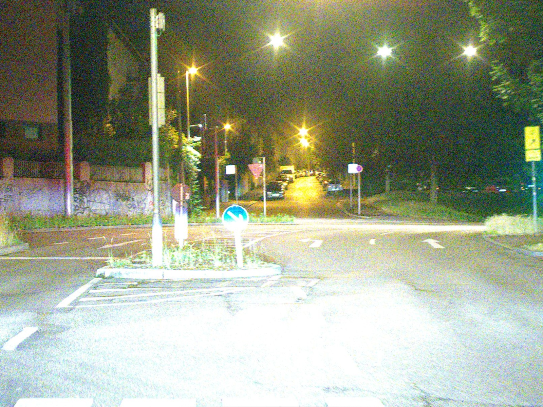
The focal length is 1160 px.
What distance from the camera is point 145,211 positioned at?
168 feet

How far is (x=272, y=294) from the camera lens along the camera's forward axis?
51.0 feet

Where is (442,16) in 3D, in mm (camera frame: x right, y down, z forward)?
(11303, -12268, 76842)

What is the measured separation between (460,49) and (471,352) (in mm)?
63670

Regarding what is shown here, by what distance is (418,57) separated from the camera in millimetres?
72453

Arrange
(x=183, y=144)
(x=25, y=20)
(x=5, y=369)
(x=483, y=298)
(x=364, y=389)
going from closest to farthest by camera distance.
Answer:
1. (x=364, y=389)
2. (x=5, y=369)
3. (x=483, y=298)
4. (x=25, y=20)
5. (x=183, y=144)

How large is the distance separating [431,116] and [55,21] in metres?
28.6

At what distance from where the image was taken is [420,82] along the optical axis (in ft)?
243

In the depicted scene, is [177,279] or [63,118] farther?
[63,118]

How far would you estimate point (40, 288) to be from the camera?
1685 centimetres

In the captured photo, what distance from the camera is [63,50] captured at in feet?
172

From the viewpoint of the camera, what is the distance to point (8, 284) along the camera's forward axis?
17.3 meters

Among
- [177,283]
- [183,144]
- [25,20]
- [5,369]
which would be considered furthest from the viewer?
[183,144]

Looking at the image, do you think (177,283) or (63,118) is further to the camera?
(63,118)

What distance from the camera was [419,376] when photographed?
30.0ft

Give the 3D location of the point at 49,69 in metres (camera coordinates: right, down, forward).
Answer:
(-9.91, -5.93, 51.82)

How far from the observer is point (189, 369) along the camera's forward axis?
30.9ft

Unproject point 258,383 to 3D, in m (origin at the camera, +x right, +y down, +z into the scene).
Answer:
(-0.10, 1.37, 8.91)

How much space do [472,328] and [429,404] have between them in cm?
422

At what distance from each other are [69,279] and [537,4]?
12830mm

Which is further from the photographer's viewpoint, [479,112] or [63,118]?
[479,112]

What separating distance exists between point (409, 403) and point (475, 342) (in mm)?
3273

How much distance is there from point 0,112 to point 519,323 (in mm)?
38830
